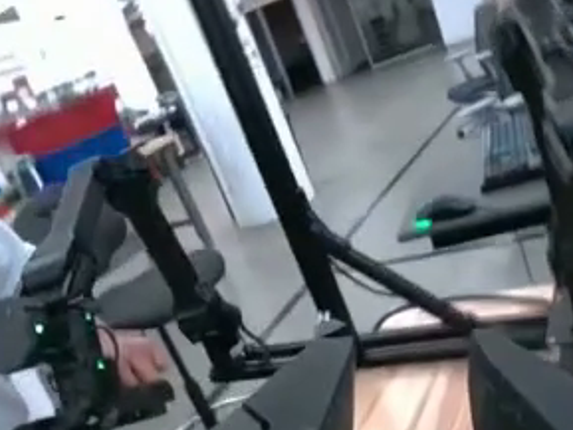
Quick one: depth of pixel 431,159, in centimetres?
436.8 centimetres
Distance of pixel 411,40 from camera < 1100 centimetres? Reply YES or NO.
YES
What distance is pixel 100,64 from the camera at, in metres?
5.258 metres
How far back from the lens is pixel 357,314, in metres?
1.010 metres
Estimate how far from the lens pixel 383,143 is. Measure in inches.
198.6 inches
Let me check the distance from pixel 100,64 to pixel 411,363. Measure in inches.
190.1 inches
